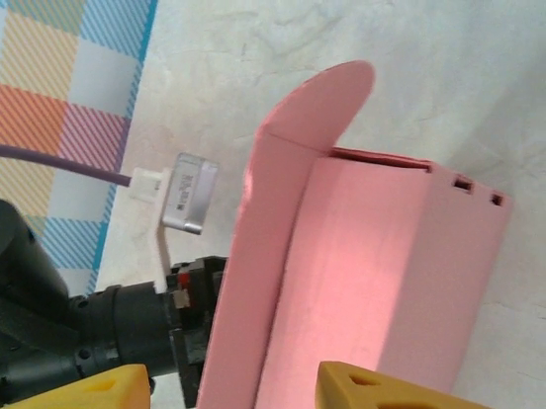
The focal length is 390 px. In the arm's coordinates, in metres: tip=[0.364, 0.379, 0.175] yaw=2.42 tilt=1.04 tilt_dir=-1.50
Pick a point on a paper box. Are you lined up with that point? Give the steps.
Paper box: at (377, 286)
Where the gripper would land if it went straight down: (404, 356)
Error right in the image ≈ 0.007 m (measured parallel to the ground, though from here the point appears left of the landing spot)
Error up in the image ≈ 0.025 m
Image right, in the arm's axes = (cos(yaw), sin(yaw)) = (cos(2.42), sin(2.42)) = (-0.751, 0.661)
Image up, in the arm's axes = (-sin(yaw), cos(yaw)) = (-0.661, -0.751)
Move = error right × image right + error up × image up = 0.007 × (-0.751, 0.661) + 0.025 × (-0.661, -0.751) = (-0.022, -0.014) m
Goal = tip + move = (0.364, 0.379) + (-0.022, -0.014) = (0.342, 0.365) m
Distance to move = √((-0.022)² + (-0.014)²) = 0.026 m
Lined up (within 0.02 m)? 0.026 ≥ 0.02, so no
